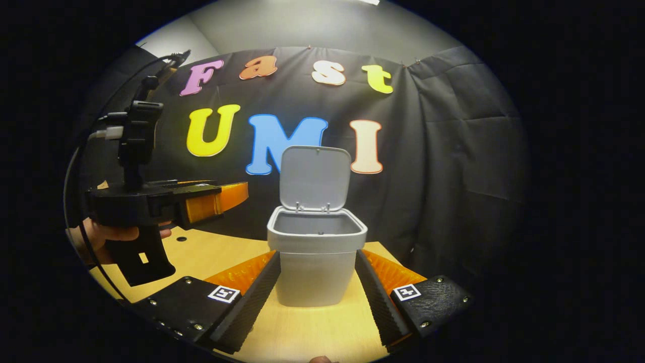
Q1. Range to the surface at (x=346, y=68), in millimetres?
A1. 680 mm

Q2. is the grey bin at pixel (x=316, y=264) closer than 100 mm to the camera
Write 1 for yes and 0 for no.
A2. 0

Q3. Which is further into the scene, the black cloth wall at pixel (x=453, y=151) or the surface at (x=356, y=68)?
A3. the surface at (x=356, y=68)

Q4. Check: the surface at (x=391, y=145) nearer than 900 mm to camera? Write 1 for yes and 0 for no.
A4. 1

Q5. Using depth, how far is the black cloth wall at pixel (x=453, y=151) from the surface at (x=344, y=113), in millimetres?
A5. 606 mm

